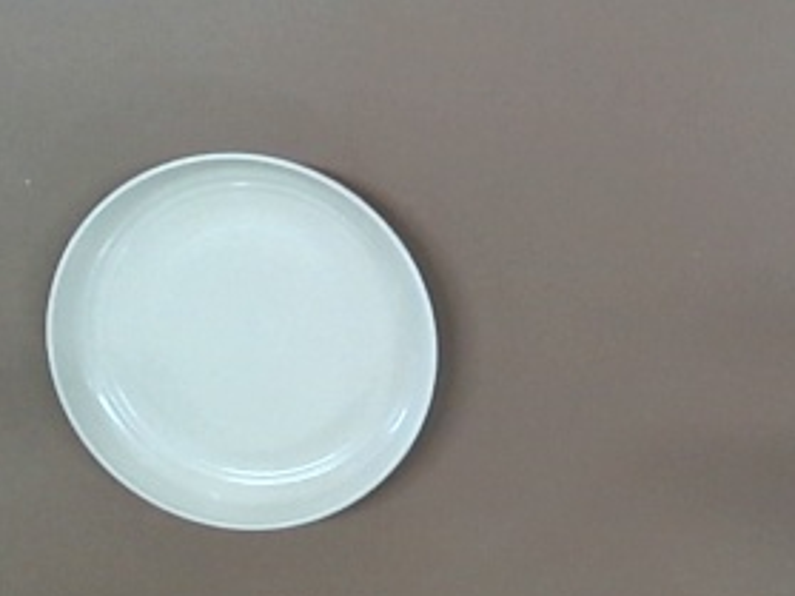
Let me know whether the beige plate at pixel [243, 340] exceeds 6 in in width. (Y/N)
Y

